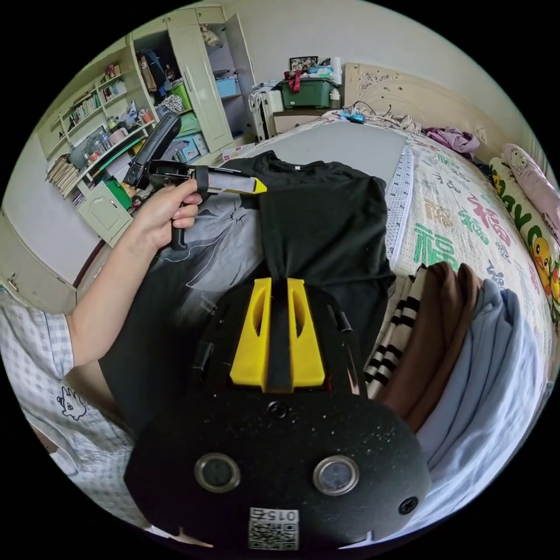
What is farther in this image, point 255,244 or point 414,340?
point 255,244

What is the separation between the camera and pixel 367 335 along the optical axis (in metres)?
0.147

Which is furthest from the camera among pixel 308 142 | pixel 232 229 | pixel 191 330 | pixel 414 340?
pixel 308 142

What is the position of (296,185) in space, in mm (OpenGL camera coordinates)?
(37, 179, -269)

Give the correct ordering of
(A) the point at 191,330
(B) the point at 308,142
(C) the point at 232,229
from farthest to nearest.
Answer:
(B) the point at 308,142, (C) the point at 232,229, (A) the point at 191,330

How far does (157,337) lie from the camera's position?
0.172 metres

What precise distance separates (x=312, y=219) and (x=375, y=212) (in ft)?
0.329

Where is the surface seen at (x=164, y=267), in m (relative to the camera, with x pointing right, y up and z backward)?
(-0.178, 0.025, -0.224)

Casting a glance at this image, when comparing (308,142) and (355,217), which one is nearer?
(355,217)

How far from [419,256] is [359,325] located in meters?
0.155

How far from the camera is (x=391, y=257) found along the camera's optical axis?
189 mm

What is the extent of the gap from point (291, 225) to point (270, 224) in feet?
0.096

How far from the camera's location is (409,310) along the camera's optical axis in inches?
5.62

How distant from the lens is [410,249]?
0.195 meters

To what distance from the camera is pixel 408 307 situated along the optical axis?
0.478 feet

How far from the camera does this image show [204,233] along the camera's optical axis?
0.819 feet

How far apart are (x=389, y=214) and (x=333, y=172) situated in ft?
0.447

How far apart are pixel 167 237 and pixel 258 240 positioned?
0.430 feet

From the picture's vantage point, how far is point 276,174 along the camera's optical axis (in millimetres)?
314

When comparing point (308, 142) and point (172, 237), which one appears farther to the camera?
point (308, 142)

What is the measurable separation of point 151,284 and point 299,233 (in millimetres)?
231

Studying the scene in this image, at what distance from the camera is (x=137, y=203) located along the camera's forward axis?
5.274 ft

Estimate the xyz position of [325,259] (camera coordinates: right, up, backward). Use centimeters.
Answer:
(5.5, 2.7, -17.9)
